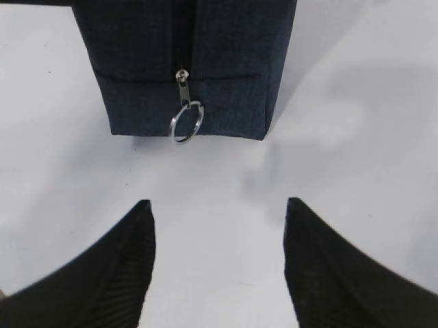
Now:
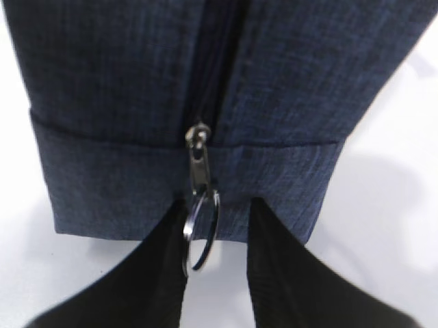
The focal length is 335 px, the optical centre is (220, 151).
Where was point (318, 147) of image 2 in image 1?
[249, 78]
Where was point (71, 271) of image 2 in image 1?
[124, 154]
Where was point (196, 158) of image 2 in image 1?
[182, 86]
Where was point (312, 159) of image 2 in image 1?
[247, 84]
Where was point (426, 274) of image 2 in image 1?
[338, 152]
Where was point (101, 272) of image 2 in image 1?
[141, 154]
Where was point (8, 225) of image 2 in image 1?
[83, 129]
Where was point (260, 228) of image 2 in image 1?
on the gripper
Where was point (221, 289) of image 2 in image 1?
[211, 163]
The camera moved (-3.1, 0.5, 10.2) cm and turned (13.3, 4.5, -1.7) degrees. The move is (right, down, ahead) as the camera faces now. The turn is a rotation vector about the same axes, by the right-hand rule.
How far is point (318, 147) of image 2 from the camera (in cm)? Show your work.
Match in image 1: (249, 78)
Lens distortion: small
With the camera's turn undone = (249, 78) rotated by (-13.3, -4.5, 1.7) degrees = (223, 158)
Parallax in x = 223 − 318 = -95 px
Pixels from centre = 223 − 220 = 3 px
Depth = (focal length × move right − pixels from centre × move ahead) ÷ parallax = (335 × (-3.1) − 3 × 10.2) ÷ (-95) = (-1038.5 − 30.6) ÷ (-95) = -1069.1 ÷ (-95) = 11.3 cm
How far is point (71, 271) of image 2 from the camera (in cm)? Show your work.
Match in image 1: (124, 154)
Lens distortion: small
With the camera's turn undone = (124, 154) rotated by (-13.3, -4.5, 1.7) degrees = (90, 231)
Parallax in y = 231 − 271 = -40 px
Pixels from centre = 231 − 151 = 80 px
Depth = (focal length × move down − pixels from centre × move ahead) ÷ parallax = (335 × 0.5 − 80 × 10.2) ÷ (-40) = (167.5 − 816) ÷ (-40) = -648.5 ÷ (-40) = 16.2 cm
